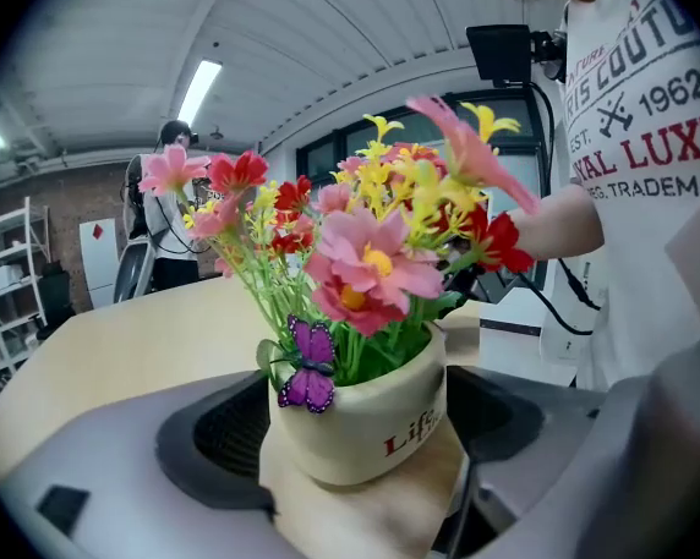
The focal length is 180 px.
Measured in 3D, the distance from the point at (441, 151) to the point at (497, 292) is 244.3 cm.
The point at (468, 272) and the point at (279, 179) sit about 381.5 cm from each other.
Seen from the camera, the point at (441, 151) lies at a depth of 182.5 cm.
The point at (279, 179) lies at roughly 316.8 cm from the camera.
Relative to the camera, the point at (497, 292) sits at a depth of 19.1 cm.
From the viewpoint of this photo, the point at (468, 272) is 20.3 cm away.
